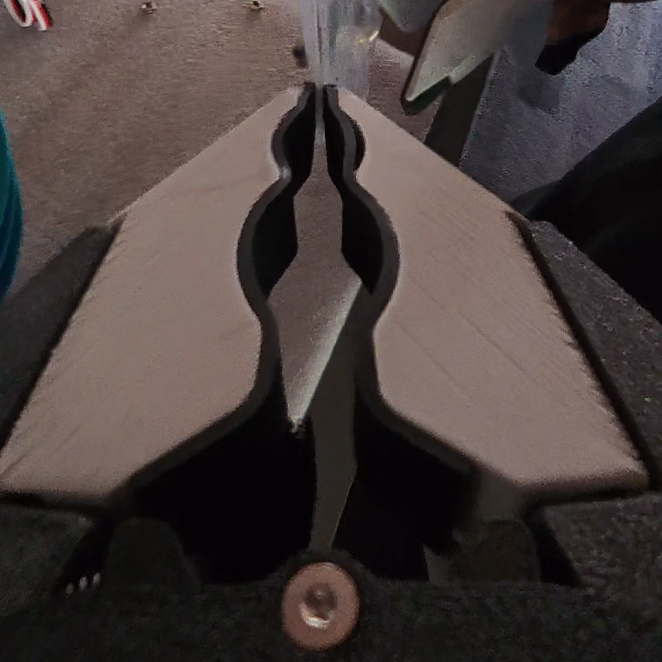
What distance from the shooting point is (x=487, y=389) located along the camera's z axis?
0.251 feet

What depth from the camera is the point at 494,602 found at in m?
0.06

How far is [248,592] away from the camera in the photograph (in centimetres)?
6.0

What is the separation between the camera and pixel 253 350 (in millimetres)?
79

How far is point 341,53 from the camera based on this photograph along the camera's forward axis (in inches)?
5.77

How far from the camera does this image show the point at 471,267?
0.09m
